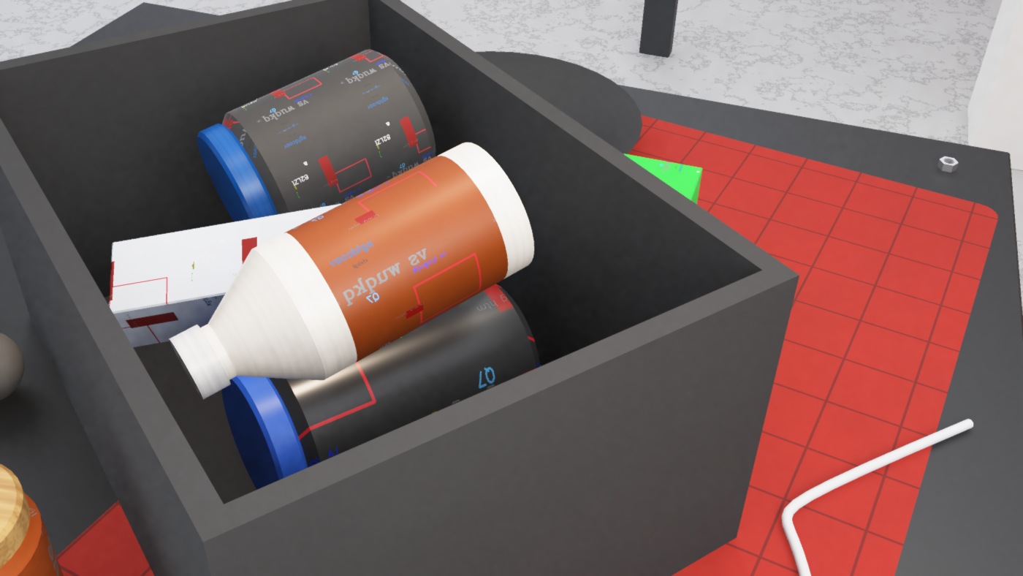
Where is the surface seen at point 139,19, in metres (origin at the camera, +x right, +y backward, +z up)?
(-0.374, -1.045, 0.270)

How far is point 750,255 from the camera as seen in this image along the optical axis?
0.448 meters

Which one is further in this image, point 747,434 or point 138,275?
point 138,275

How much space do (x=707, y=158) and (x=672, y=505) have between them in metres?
0.432

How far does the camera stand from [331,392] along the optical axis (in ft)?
1.647

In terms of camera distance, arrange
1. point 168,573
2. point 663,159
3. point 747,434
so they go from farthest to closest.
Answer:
point 663,159 > point 747,434 > point 168,573

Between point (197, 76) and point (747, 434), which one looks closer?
point (747, 434)

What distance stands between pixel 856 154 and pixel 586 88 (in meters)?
0.235

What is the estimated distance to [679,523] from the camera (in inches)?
19.52

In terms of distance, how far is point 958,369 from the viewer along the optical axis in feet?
2.137

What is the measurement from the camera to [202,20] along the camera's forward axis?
2.067 feet

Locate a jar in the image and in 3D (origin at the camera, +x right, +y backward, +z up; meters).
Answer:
(318, 139), at (-0.104, -0.563, 0.080)

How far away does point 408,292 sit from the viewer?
457 millimetres

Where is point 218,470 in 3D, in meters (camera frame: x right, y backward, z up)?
(-0.159, -0.565, -0.099)

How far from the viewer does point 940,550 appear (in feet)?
1.765

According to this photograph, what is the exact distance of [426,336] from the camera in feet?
1.742

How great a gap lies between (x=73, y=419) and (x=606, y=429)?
0.342m

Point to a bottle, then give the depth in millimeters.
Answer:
(363, 274), 447 millimeters

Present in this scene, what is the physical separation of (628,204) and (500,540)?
18.0cm
